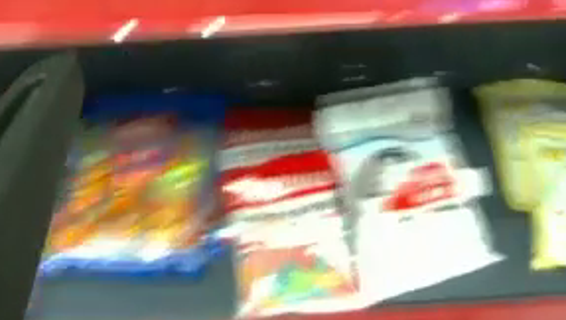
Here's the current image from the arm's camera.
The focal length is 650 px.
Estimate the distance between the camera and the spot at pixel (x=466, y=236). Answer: 26.5 inches
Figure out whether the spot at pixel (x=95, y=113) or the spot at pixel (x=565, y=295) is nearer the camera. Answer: the spot at pixel (x=565, y=295)
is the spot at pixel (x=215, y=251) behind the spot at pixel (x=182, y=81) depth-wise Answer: no
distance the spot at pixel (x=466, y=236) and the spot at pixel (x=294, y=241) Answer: 6.9 inches
